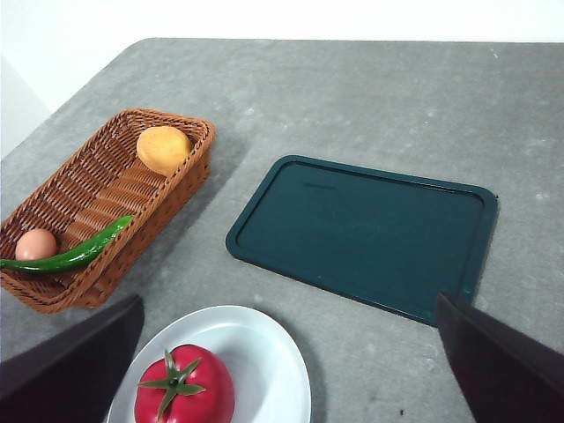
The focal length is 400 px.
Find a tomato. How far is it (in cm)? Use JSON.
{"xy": [189, 385], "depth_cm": 30.8}
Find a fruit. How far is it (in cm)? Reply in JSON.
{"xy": [163, 145], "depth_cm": 50.5}
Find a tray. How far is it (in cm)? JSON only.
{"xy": [384, 240], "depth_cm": 41.7}
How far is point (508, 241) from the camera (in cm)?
38.6
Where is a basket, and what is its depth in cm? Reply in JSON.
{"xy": [102, 184], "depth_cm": 57.9}
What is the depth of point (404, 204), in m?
0.44
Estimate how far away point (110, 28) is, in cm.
92.6
